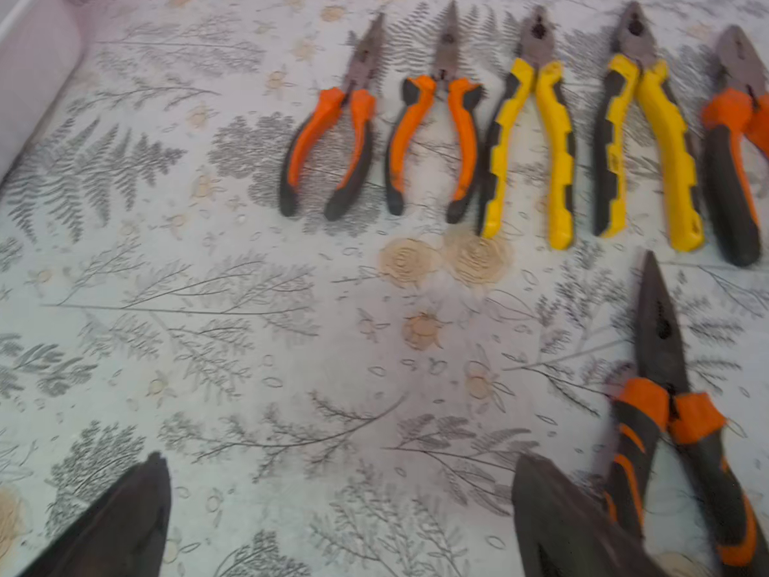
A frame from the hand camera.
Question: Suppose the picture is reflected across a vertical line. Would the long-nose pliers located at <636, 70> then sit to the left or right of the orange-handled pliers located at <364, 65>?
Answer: Left

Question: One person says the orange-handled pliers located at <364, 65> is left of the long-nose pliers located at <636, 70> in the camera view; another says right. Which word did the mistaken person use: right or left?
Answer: Right

